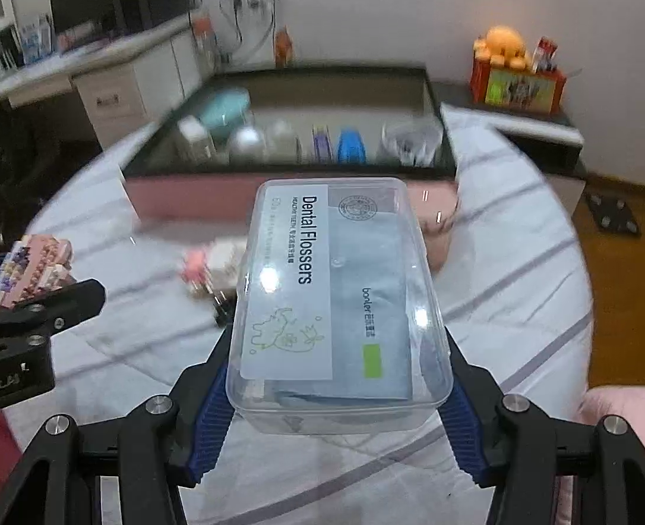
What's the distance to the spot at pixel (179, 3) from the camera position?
Roughly 110.9 centimetres.

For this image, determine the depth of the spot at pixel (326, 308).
Depth: 9.9 centimetres.

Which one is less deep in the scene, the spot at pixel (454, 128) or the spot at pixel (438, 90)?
Looks like the spot at pixel (454, 128).

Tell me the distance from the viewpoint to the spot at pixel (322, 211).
Roughly 12.2 centimetres from the viewpoint.

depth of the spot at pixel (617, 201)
Around 130.2 centimetres.

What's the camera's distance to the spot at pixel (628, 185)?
Around 133.4 centimetres.

